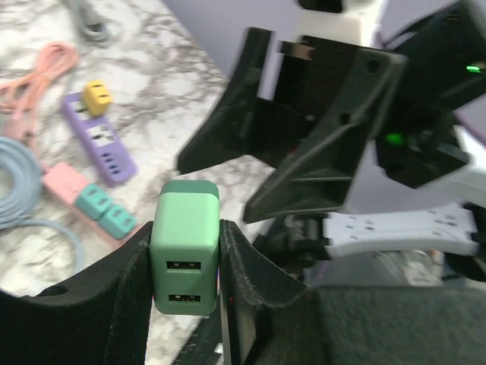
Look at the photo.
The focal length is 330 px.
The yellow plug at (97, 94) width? I'd estimate 4.3 centimetres.
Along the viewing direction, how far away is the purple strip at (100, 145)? I'd say 51.2 centimetres.
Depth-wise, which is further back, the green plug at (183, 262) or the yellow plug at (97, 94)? The yellow plug, by depth.
